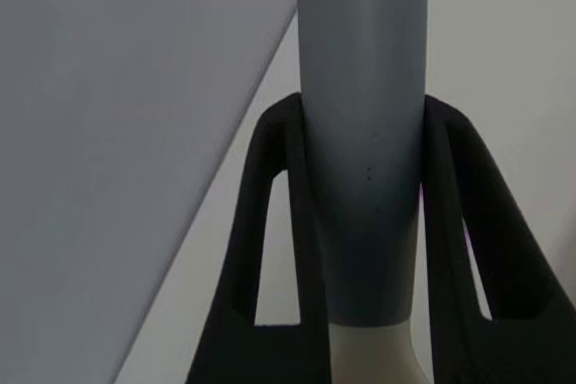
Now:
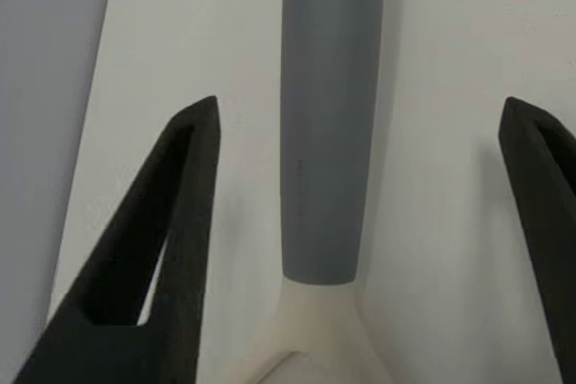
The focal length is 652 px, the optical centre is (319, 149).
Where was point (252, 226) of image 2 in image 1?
hidden
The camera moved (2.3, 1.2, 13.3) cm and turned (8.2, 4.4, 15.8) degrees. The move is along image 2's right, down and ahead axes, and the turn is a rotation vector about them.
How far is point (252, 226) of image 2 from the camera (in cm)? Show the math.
Match in image 1: hidden, so can't triangulate
Estimated depth ≈ 18.2 cm
